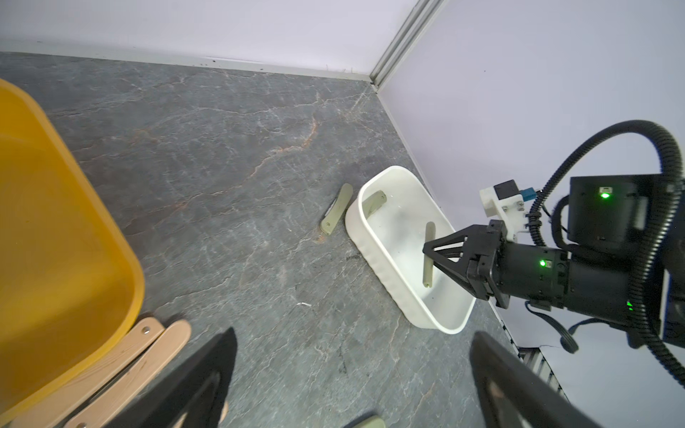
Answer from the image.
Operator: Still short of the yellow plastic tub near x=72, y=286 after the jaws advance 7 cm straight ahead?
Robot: Yes
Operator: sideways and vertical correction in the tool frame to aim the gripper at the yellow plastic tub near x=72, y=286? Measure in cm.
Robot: 24.3 cm to the left; 6.4 cm down
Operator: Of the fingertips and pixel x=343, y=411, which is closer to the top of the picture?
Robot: The fingertips
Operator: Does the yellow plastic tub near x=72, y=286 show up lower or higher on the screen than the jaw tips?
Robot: Higher
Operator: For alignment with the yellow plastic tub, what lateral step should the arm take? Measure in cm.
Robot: 24.3 cm to the left
